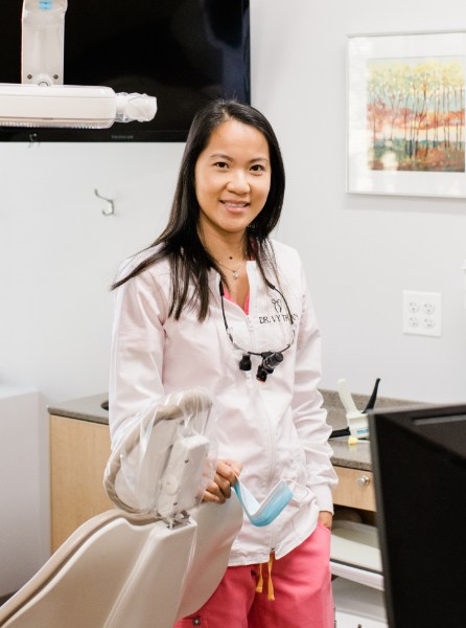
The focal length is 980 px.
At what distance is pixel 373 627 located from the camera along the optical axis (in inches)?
92.1

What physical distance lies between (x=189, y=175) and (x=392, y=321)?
1.16 metres

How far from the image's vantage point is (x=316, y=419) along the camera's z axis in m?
1.96

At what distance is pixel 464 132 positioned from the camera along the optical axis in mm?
2625

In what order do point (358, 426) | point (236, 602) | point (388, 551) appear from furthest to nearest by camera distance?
point (358, 426) > point (236, 602) > point (388, 551)

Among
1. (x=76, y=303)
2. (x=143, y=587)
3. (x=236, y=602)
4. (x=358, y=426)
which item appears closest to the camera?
(x=143, y=587)

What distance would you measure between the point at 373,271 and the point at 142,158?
0.91 metres

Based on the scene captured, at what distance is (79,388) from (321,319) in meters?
1.05

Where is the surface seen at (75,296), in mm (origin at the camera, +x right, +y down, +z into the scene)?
(-562, -62, 3512)

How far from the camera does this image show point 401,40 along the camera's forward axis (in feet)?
8.81

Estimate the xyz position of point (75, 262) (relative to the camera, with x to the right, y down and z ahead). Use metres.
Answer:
(-0.56, -0.18, 3.50)

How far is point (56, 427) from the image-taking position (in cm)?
299

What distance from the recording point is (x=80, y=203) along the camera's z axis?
3451 millimetres

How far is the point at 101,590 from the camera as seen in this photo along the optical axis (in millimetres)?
1295

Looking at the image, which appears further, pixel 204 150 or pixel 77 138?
pixel 77 138

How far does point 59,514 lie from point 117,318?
152 cm

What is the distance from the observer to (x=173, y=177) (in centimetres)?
321

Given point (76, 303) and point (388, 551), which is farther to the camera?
point (76, 303)

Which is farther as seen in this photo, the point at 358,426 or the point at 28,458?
the point at 28,458

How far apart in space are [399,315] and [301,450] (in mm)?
1055

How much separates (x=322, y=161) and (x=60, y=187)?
1070mm

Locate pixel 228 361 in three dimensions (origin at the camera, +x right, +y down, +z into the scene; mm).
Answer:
(-8, 84, 1737)

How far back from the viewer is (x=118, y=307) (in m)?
1.72
